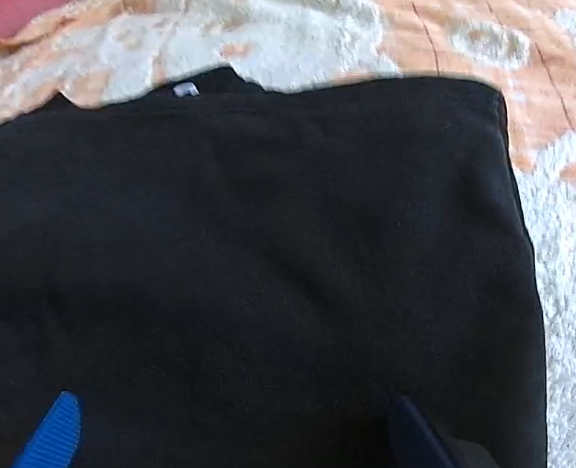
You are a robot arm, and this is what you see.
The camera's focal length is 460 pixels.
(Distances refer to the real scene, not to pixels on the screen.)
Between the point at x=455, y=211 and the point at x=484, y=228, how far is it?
About 1.2 cm
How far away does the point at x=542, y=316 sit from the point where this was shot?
About 12.6 cm
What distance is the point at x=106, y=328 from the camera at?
About 15.0 cm
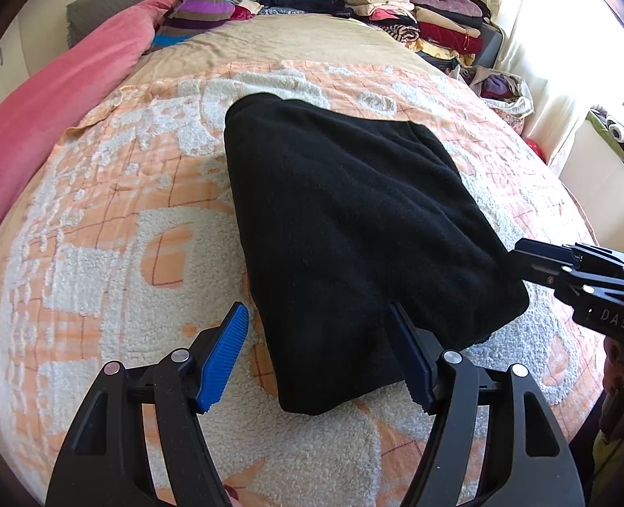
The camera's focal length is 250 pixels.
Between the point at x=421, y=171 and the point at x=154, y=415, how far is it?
About 25.2 cm
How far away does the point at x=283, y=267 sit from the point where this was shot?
About 12.8 cm
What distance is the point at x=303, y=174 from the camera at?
About 14.8 cm
